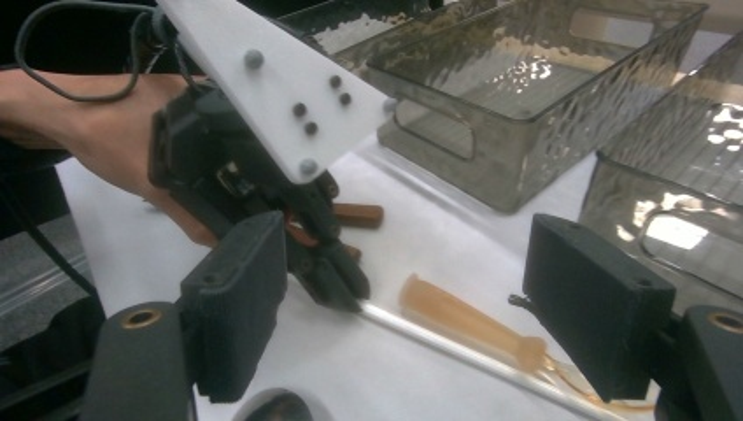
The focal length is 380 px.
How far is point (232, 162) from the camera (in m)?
0.173
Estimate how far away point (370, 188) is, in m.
0.313
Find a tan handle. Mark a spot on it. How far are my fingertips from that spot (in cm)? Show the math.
Where the fingertips would meet: at (401, 233), depth ≈ 11.2 cm
Tan handle: at (435, 309), depth ≈ 20.8 cm
Forward = object depth - fingertip depth = 20.8 - 11.2 = 9.6 cm
Right of the fingertips ≈ 2.6 cm
Down from the fingertips ≈ 4.7 cm
Straight-line distance = √(forward² + right² + down²) = √(9.6² + 2.6² + 4.7²) = 11.0 cm
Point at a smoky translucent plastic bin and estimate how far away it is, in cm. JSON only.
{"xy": [524, 83], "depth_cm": 41.4}
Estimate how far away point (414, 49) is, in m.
0.338
